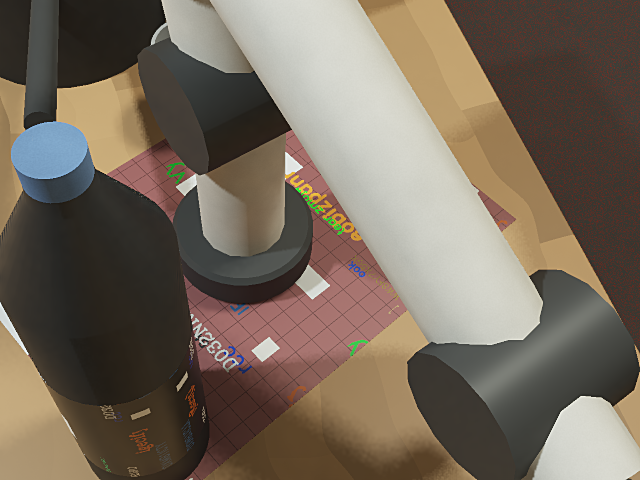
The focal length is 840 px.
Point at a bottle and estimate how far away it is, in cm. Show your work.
Location: (103, 310)
Edges: (9, 319), (185, 288)
Size in pixels = √((185 − 9)² + (319 − 288)²) = 179 px
Physical size ≈ 8.5 cm
Depth = focal length × physical size ÷ size in pixels = 840 × 8.5 ÷ 179 = 39.9 cm
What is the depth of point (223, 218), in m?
0.600
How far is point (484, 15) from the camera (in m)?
2.023
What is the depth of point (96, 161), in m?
0.728
